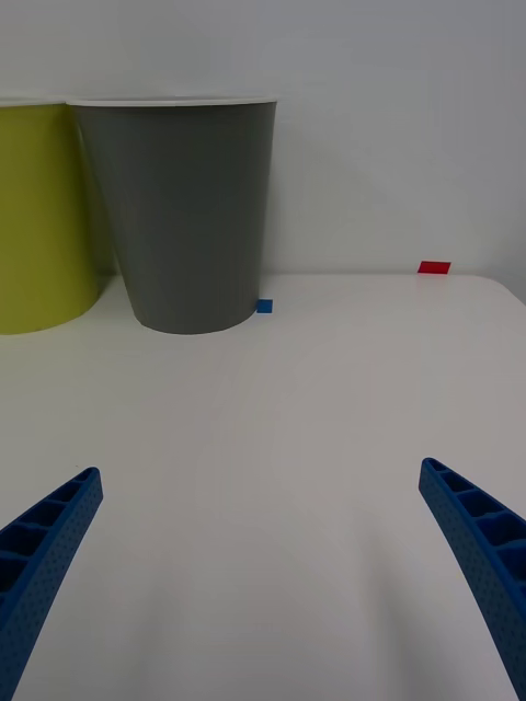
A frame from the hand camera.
What's the camera's distance to the spot at pixel 395,518? I need it in inches. No need to be exact.
Answer:
Seen from the camera, the spot at pixel 395,518 lies at a depth of 11 in.
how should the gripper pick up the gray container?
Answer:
pinch it gently by the rim so the thin-looking wall doesn't get squashed.
How far does the gray bin at 185,208 lie from the point of view of this shot? I need it in inches. No need to be exact.
Answer:
The gray bin at 185,208 lies at roughly 16 in from the camera.
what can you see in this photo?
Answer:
there's a yellow-green container, a gray container, a small blue mark, a small red mark and two blue gripper fingers.
Could you check which is nearer to the camera, the spot at pixel 138,174 or the spot at pixel 416,542?
Answer:
Between the spot at pixel 416,542 and the spot at pixel 138,174, the nearer to the camera turns out to be the spot at pixel 416,542.
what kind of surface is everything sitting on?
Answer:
a plain white tabletop
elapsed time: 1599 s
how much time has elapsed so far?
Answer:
1599 seconds have elapsed.
What's the depth of the spot at pixel 310,622 in this frame? I need it in inches. No need to be exact.
Answer:
The spot at pixel 310,622 sits 9 in from the camera.
